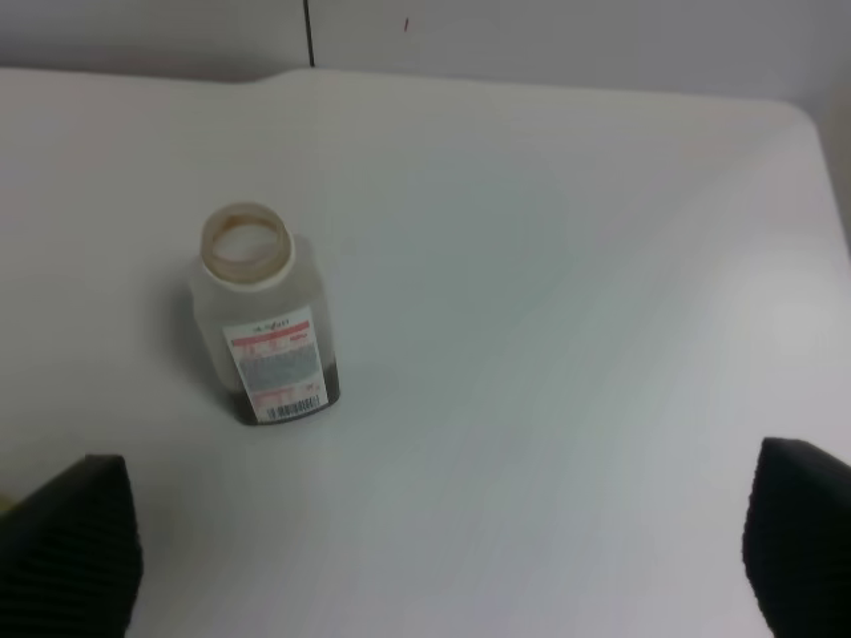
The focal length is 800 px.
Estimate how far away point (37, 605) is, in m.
0.09
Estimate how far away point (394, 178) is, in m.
0.56
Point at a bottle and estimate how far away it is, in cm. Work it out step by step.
Pixel: (258, 295)
Edges: (201, 332), (323, 291)
Apparent span = √((323 − 201)² + (332 − 291)²) = 129 px
Physical span ≈ 6.1 cm
Distance from the camera = focal length × physical span / apparent span = 800 × 6.1 / 129 = 37.8 cm
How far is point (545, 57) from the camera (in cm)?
59.3
